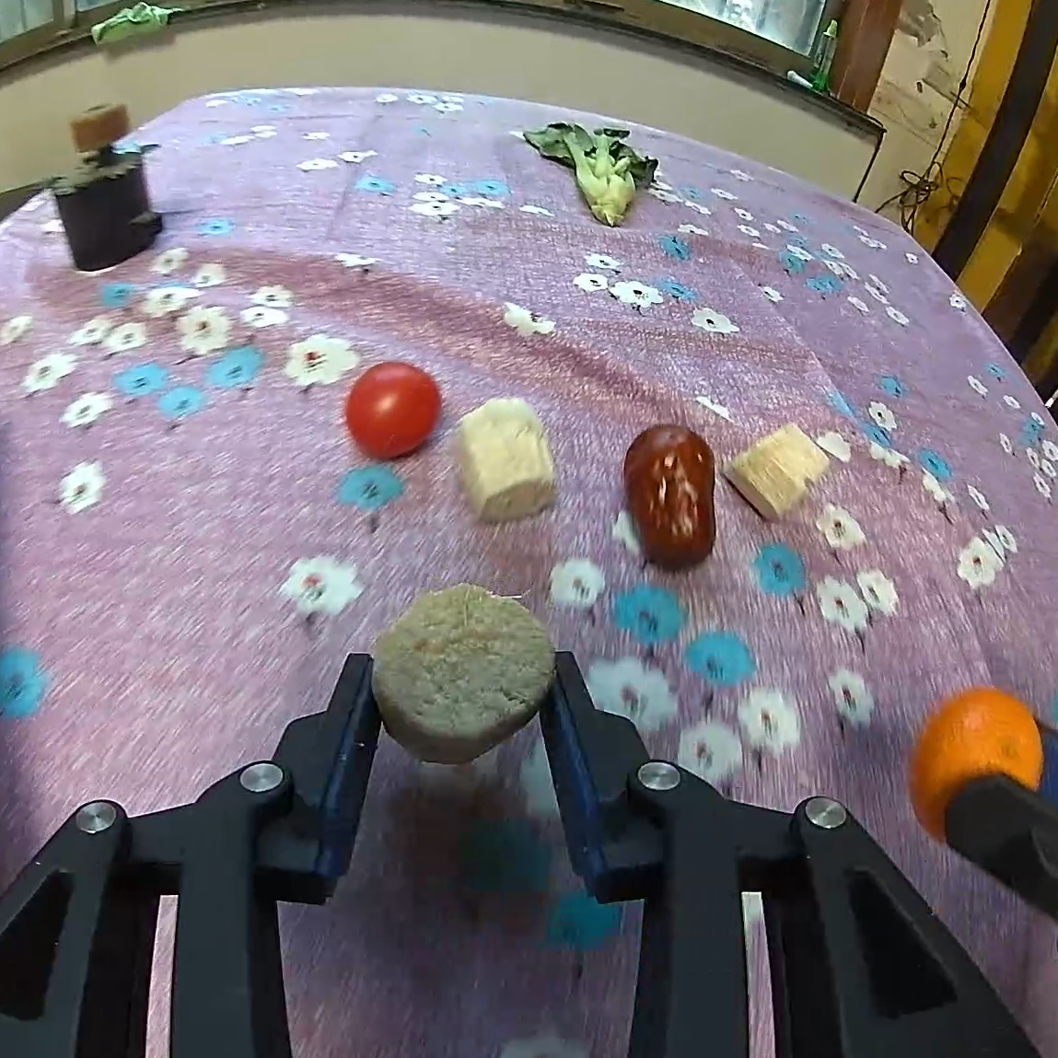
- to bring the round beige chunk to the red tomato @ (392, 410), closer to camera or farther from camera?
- Farther.
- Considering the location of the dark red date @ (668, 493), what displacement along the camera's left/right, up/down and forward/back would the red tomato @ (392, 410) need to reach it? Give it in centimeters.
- Right by 8.3 cm, down by 2.6 cm, back by 1.0 cm.
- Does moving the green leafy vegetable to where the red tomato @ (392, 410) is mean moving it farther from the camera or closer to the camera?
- Closer.
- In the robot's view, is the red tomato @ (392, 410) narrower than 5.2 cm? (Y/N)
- Y.
